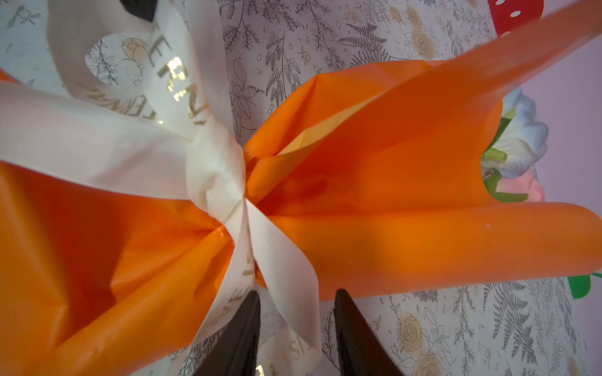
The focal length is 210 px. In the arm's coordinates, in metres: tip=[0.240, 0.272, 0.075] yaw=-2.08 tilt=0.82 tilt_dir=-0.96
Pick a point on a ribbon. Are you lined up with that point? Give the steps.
Ribbon: at (61, 131)
Going straight down, the gripper lands at: (257, 280)
Gap right in the picture ≈ -0.085 m
Gap up in the picture ≈ 0.058 m
Picture right, in the arm's axes = (cos(yaw), sin(yaw)) = (cos(-2.08), sin(-2.08)) = (-0.487, -0.873)
Picture up, in the arm's axes = (-sin(yaw), cos(yaw)) = (0.873, -0.487)
Move = gap right * picture right + gap up * picture up = -0.085 * (-0.487, -0.873) + 0.058 * (0.873, -0.487) = (0.092, 0.046) m
Goal = tip + move = (0.240, 0.272) + (0.092, 0.046) = (0.332, 0.318) m
Distance to move = sqrt(0.092^2 + 0.046^2) = 0.103 m
Lined up (within 0.02 m)? 0.103 >= 0.02, so no
